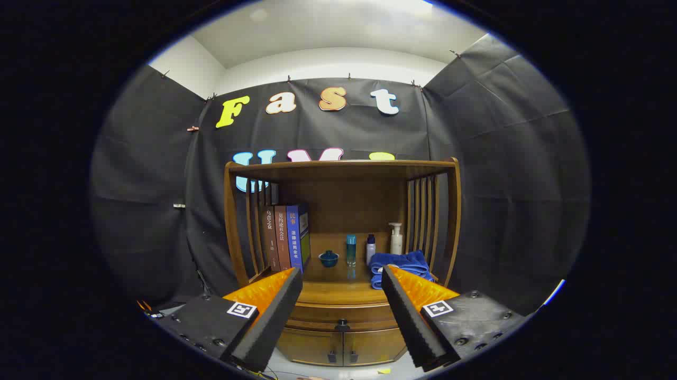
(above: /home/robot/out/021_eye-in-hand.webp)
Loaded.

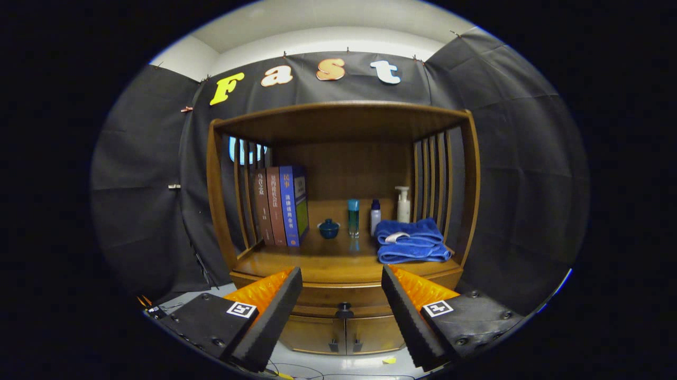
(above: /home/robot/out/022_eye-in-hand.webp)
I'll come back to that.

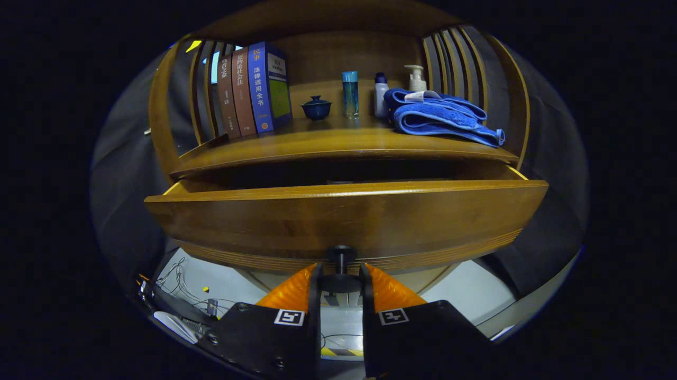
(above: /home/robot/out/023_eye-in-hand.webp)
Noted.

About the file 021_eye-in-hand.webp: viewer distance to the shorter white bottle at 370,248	27.4 in
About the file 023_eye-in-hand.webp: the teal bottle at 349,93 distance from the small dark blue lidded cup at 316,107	4.0 in
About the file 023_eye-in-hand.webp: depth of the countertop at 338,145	7.7 in
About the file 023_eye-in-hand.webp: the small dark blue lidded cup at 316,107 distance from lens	14.8 in
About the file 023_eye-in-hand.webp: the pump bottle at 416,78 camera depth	13.7 in
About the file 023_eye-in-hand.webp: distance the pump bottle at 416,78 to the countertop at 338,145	16.2 in
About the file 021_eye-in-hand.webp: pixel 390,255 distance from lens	23.5 in
